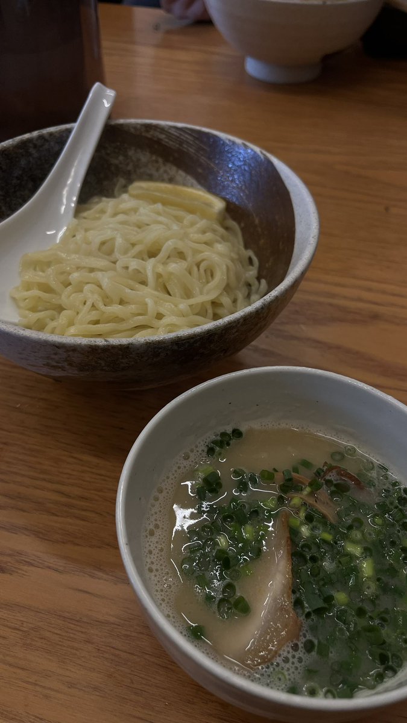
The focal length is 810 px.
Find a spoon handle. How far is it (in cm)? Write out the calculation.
Pixel: (76, 155)
Edges: (61, 226), (105, 87)
Span in the image = √((105 − 61)² + (226 − 87)²) = 146 px
True span ≈ 8.2 cm
Distance from the camera = focal length × true span ÷ span in the image = 810 × 8.2 ÷ 146 = 45.5 cm
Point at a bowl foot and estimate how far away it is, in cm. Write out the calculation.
Pixel: (281, 71)
Edges: (245, 68), (319, 75)
Span in the image = √((319 − 245)² + (75 − 68)²) = 74 px
True span ≈ 6.2 cm
Distance from the camera = focal length × true span ÷ span in the image = 810 × 6.2 ÷ 74 = 67.9 cm
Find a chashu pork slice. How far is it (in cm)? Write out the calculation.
Pixel: (264, 604)
Edges: (248, 666), (287, 514)
Span in the image = √((287 − 248)² + (666 − 514)²) = 157 px
True span ≈ 5.8 cm
Distance from the camera = focal length × true span ÷ span in the image = 810 × 5.8 ÷ 157 = 29.9 cm
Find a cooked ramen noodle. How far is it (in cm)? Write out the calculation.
Pixel: (140, 266)
Edges: (11, 292), (251, 250)
Span in the image = √((251 − 11)² + (292 − 250)²) = 244 px
True span ≈ 12.6 cm
Distance from the camera = focal length × true span ÷ span in the image = 810 × 12.6 ÷ 244 = 41.8 cm
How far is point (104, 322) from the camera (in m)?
0.401
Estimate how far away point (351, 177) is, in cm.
56.4
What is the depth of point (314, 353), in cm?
42.9
